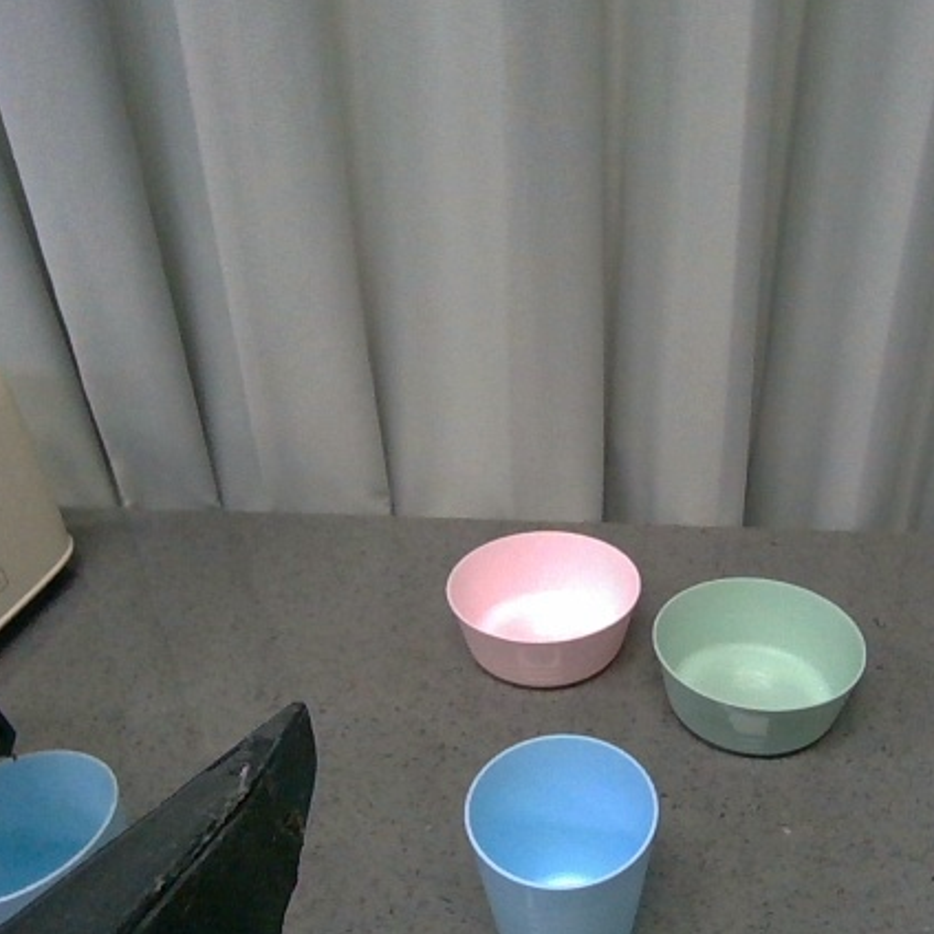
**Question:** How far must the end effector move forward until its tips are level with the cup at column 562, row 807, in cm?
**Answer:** About 20.7 cm, forward only.

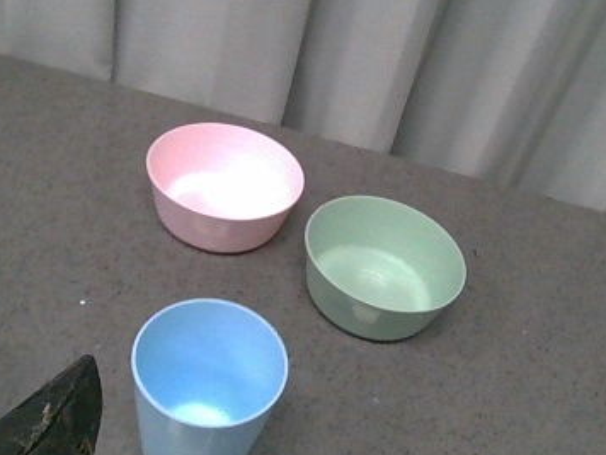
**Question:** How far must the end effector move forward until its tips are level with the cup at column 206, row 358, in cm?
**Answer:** About 21.8 cm, forward only.

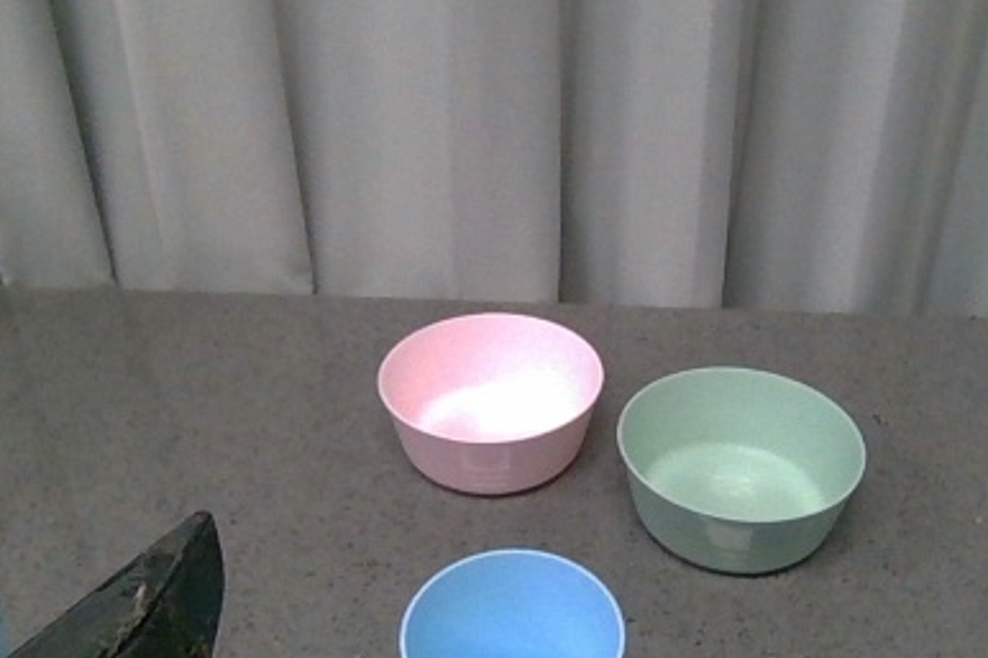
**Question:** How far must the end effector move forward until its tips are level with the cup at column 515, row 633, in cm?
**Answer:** About 20.7 cm, forward only.

